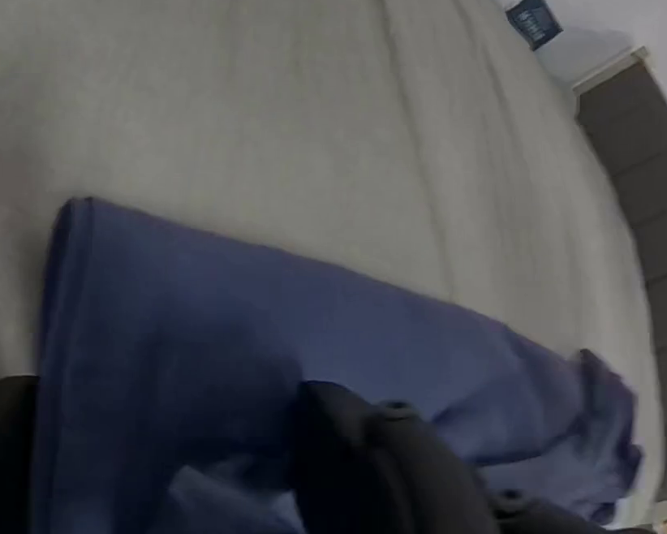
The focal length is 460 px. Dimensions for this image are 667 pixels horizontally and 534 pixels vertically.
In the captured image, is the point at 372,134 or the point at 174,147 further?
the point at 372,134

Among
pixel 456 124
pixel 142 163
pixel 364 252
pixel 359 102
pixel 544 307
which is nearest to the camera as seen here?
pixel 142 163

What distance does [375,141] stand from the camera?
0.231 meters

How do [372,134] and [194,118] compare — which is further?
[372,134]

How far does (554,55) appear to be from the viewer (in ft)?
4.211

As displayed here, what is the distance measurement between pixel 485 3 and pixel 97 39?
0.946m

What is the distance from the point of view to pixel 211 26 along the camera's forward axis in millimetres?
161

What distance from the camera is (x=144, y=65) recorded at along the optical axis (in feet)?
0.430

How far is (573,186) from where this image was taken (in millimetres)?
737

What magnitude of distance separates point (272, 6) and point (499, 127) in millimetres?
320

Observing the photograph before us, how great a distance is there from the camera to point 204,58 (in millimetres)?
153

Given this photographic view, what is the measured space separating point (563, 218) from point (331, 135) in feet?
1.620

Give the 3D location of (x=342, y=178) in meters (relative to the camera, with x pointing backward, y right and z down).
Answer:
(-0.198, 0.005, -0.037)

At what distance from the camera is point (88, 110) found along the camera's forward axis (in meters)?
0.111

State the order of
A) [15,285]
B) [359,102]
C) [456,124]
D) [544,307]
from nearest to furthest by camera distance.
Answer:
1. [15,285]
2. [359,102]
3. [456,124]
4. [544,307]

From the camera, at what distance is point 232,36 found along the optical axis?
16.9 centimetres

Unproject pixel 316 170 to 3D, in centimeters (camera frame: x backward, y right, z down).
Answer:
(-18.6, -0.6, -3.8)

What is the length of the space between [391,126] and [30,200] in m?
0.199

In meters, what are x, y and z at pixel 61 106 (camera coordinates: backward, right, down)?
(-0.105, -0.073, -0.043)

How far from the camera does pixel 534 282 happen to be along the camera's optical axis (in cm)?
39.9

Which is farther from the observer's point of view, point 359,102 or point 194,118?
point 359,102

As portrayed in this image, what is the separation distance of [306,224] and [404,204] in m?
0.081

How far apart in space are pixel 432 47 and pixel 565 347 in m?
0.312
